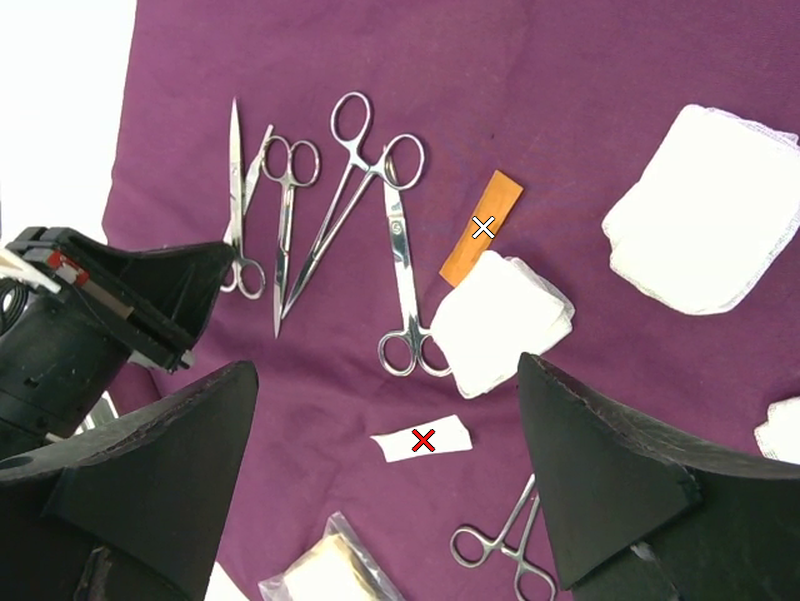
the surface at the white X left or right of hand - Right.
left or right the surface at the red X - Right.
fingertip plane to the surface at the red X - 2.0 in.
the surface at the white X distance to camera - 10.0 in.
